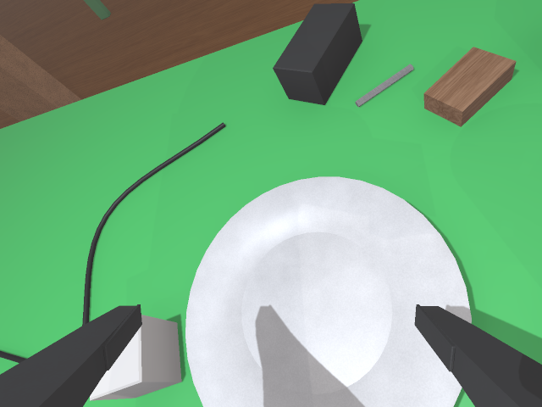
(1) Tell me how far into the scene the plate at pixel (322, 302) sits, measured from the camera.
Solution: Depth: 20.2 centimetres.
(2) Check whether the box at pixel (319, 52) lies at a greater depth than the block at pixel (143, 363). (yes/no)
Solution: Yes.
(3) What is the depth value of the surface at (390, 282)?
Solution: It's roughly 19.0 centimetres from the lens.
(4) Roughly how far is the plate at pixel (322, 302) from the box at pixel (319, 52) in the actual scene?
Solution: That's roughly 18.1 centimetres.
(5) please estimate depth for the surface at (366, 190)
Solution: 21.2 centimetres, roughly.
(6) Which of the two, the surface at (412, 107) or the surface at (18, 66), is further from the camera?
Solution: That's the surface at (18, 66).
